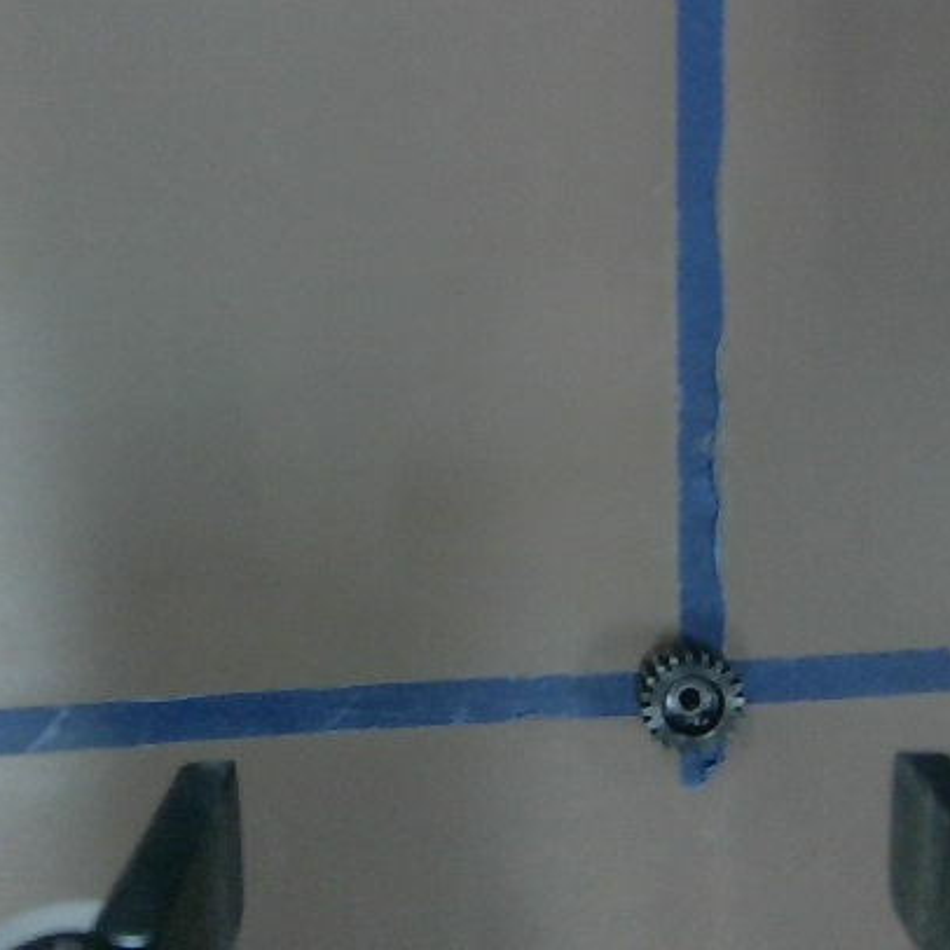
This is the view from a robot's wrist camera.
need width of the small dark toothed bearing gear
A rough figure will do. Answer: Just about 0.02 m.
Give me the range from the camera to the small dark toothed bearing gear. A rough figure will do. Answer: That's 0.22 m.
